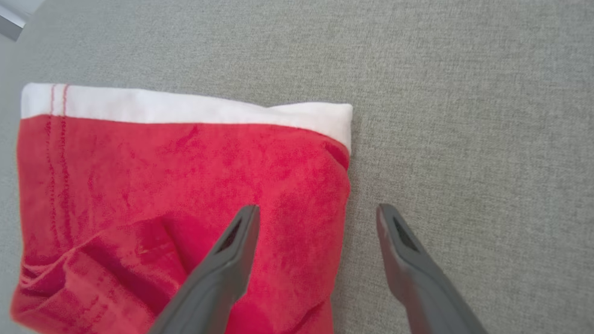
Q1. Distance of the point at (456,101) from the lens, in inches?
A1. 5.4 in.

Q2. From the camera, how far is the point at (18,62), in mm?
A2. 405 mm.

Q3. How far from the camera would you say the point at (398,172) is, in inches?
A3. 5.4 in.

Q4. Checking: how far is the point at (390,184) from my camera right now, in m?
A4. 0.138 m.

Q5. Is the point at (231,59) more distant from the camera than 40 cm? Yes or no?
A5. No.

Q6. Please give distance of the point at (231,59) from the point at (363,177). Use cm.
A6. 12.6 cm.

